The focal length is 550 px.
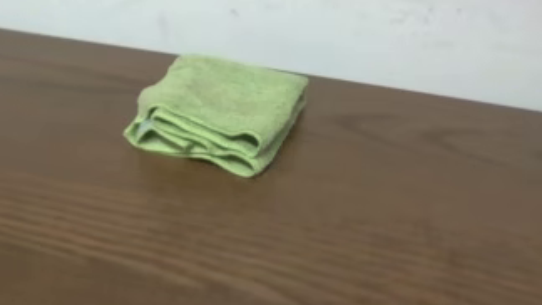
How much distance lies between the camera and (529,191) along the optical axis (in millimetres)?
452

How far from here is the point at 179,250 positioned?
0.356 meters

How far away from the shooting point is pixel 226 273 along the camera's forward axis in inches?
13.40

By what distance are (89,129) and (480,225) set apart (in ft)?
1.097

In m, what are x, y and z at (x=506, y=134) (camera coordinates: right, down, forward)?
(0.229, -0.016, 0.538)

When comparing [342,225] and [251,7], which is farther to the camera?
[251,7]

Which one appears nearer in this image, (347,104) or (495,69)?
(347,104)

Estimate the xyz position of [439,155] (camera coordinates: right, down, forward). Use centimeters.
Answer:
(15.0, 0.3, 49.2)

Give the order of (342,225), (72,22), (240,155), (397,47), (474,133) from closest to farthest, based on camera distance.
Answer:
(342,225) → (240,155) → (474,133) → (397,47) → (72,22)

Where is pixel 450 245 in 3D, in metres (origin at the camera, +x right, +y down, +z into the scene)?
(0.128, 0.066, 0.385)

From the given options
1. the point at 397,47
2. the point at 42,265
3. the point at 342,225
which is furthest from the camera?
the point at 397,47

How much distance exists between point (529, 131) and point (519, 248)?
201 millimetres

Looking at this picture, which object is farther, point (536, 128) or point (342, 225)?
point (536, 128)

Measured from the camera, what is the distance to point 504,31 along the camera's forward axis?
591mm

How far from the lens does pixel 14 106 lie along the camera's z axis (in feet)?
1.666

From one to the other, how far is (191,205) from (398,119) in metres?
0.246

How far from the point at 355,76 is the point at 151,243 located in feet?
1.212

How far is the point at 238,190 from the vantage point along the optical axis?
0.420 m

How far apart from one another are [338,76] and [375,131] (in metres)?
0.150

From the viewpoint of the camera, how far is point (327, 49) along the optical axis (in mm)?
640

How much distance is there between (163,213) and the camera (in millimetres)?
388

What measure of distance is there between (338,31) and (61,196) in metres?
0.369

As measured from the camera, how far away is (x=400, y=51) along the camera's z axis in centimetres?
62.3
